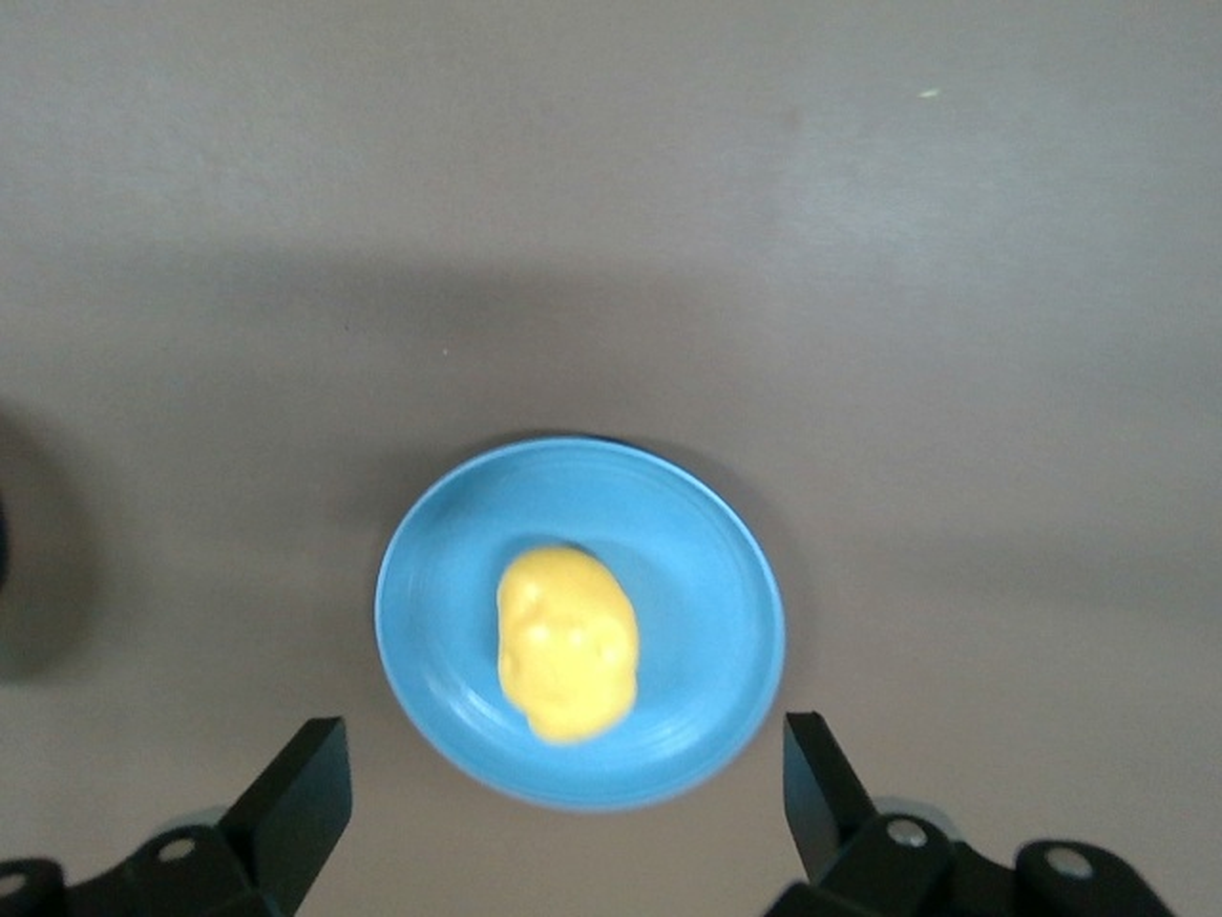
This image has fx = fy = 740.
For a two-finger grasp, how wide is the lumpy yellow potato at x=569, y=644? Probably around 62mm.
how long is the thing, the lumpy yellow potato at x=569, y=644 I'd put the lumpy yellow potato at x=569, y=644 at 91mm.
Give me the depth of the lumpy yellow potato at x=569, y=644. Its depth is about 324mm.
